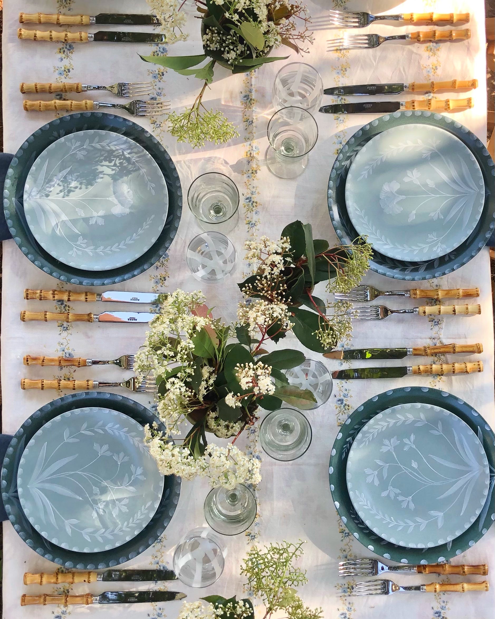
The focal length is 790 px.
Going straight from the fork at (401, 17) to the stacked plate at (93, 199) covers 0.6 metres.
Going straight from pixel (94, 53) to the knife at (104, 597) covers 0.8 metres.
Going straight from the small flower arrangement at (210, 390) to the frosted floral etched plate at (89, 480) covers 0.3 metres.
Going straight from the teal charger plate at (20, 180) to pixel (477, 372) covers 0.8 metres.
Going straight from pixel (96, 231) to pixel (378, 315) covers 0.5 metres.
